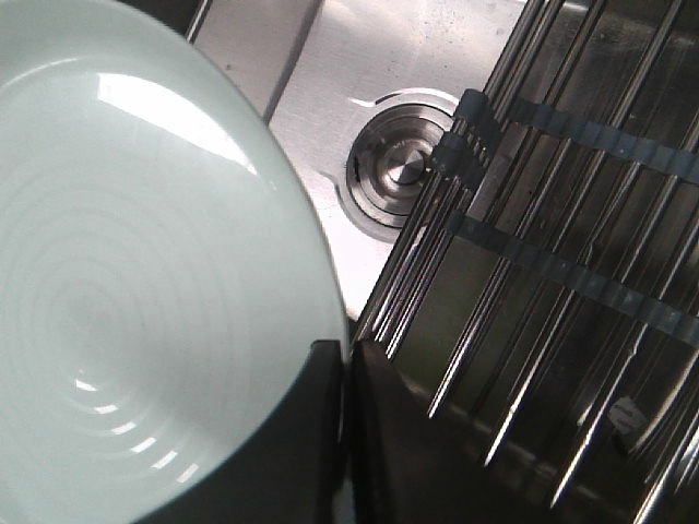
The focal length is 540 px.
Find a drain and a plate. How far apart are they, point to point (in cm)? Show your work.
Drain: at (391, 150), depth ~ 49.2 cm
Plate: at (168, 286), depth ~ 14.1 cm
Offset in the image plane ~ 12.8 cm
Depth offset = 49.2 - 14.1 = 35.1 cm
Distance = sqrt(offset in the image plane**2 + depth offset**2) = sqrt(12.8**2 + 35.1**2) = 37.4 cm
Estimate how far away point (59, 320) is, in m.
0.153
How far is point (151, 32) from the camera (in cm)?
12.6
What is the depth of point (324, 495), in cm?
6.4
